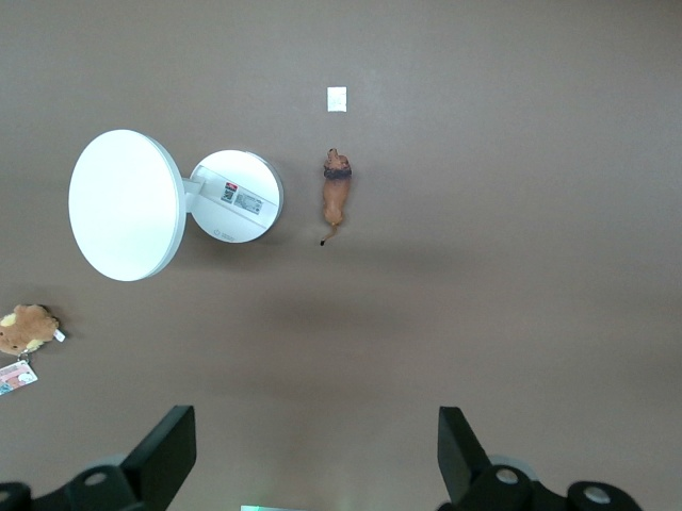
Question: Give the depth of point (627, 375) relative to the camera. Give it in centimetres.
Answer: 61.5 centimetres

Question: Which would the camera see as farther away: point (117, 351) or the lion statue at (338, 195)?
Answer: point (117, 351)

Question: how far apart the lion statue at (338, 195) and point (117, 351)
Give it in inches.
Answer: 15.9 inches

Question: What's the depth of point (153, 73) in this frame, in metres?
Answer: 0.516 metres

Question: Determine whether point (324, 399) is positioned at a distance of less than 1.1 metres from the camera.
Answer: yep

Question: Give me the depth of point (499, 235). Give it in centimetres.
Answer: 56.6 centimetres

